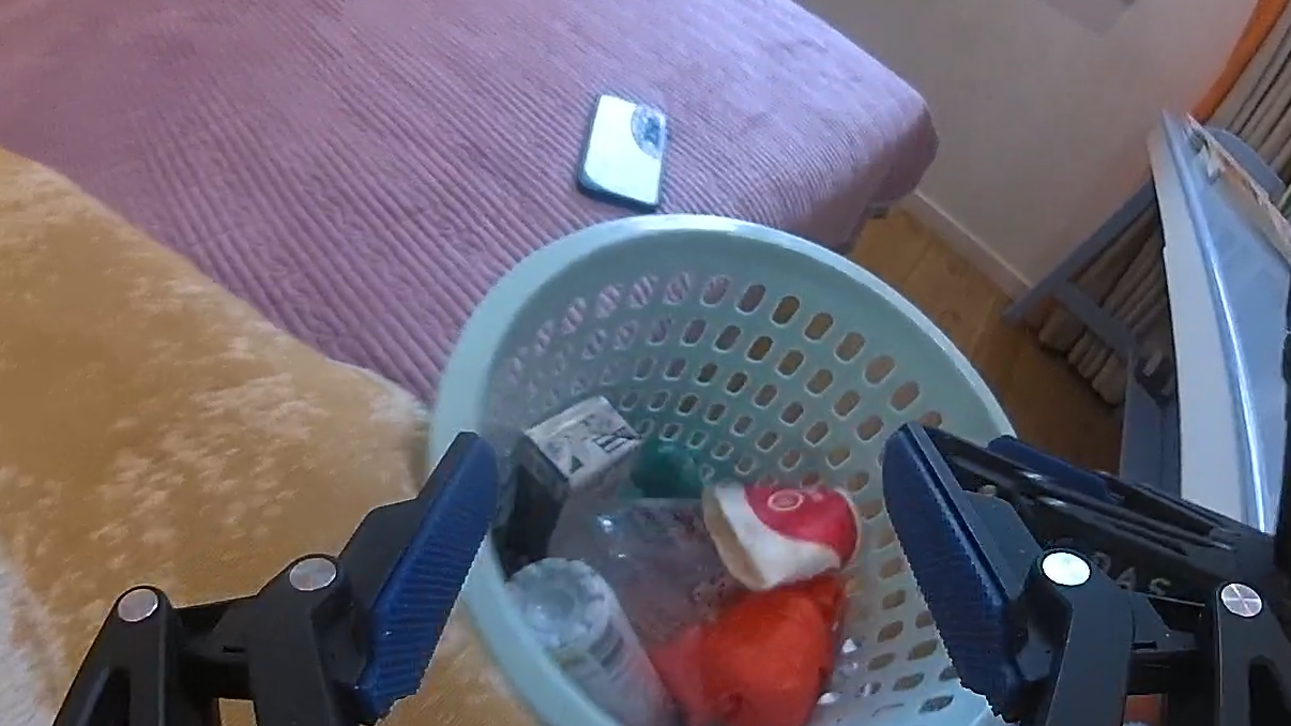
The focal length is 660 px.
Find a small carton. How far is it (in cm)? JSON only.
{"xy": [581, 442], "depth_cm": 32.3}
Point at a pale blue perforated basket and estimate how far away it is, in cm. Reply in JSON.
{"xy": [587, 260], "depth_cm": 26.6}
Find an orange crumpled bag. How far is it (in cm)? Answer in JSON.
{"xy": [758, 646], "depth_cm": 29.4}
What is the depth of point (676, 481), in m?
0.42
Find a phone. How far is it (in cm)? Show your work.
Location: (626, 150)
Opposite edges: (582, 143), (663, 161)
Size in pixels = √((663 - 582)² + (161 - 143)²) = 83 px
Physical size ≈ 8.0 cm
Distance from the camera = focal length × physical size / size in pixels = 660 × 8.0 / 83 = 63.6 cm
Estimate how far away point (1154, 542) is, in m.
0.11
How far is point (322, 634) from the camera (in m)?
0.06
